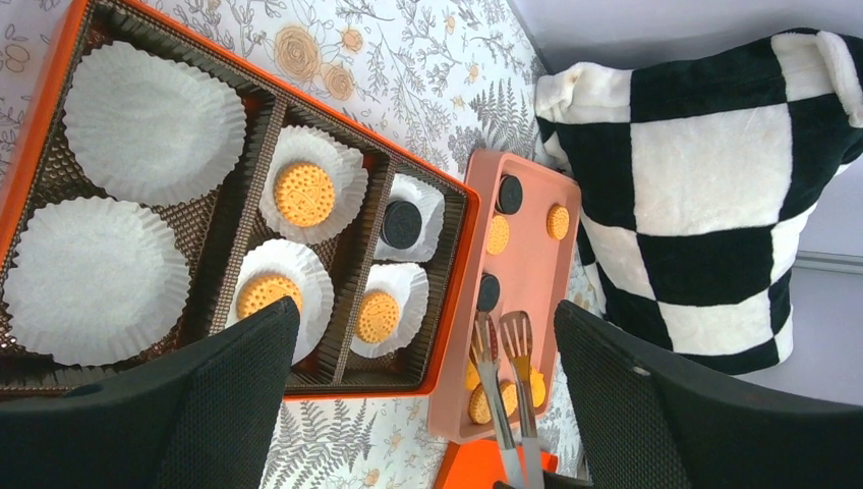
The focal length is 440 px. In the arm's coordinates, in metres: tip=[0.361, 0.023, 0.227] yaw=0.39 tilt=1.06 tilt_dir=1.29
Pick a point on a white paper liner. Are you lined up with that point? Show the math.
White paper liner: at (154, 119)
Going straight down, the gripper lands at: (197, 251)
Error right in the image ≈ -0.020 m
Error up in the image ≈ 0.083 m
Image right, in the arm's axes = (cos(yaw), sin(yaw)) = (cos(0.39), sin(0.39)) = (0.925, 0.380)
Image up, in the arm's axes = (-sin(yaw), cos(yaw)) = (-0.380, 0.925)
Move = error right × image right + error up × image up = -0.020 × (0.925, 0.380) + 0.083 × (-0.380, 0.925) = (-0.050, 0.069) m
Goal = tip + move = (0.361, 0.023) + (-0.050, 0.069) = (0.311, 0.092) m
Length of the move = √((-0.050)² + 0.069²) = 0.085 m
Lined up (within 0.02 m)? 0.085 ≥ 0.02, so no
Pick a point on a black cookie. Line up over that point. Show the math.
Black cookie: at (403, 219)
Going straight down, the gripper lands at: (197, 251)
Error right in the image ≈ 0.180 m
Error up in the image ≈ 0.015 m
Image right, in the arm's axes = (cos(yaw), sin(yaw)) = (cos(0.39), sin(0.39)) = (0.925, 0.380)
Image up, in the arm's axes = (-sin(yaw), cos(yaw)) = (-0.380, 0.925)
Move = error right × image right + error up × image up = 0.180 × (0.925, 0.380) + 0.015 × (-0.380, 0.925) = (0.161, 0.082) m
Goal = tip + move = (0.361, 0.023) + (0.161, 0.082) = (0.522, 0.105) m
Length of the move = √(0.161² + 0.082²) = 0.181 m
Lined up already (within 0.02 m)? 0.181 ≥ 0.02, so no
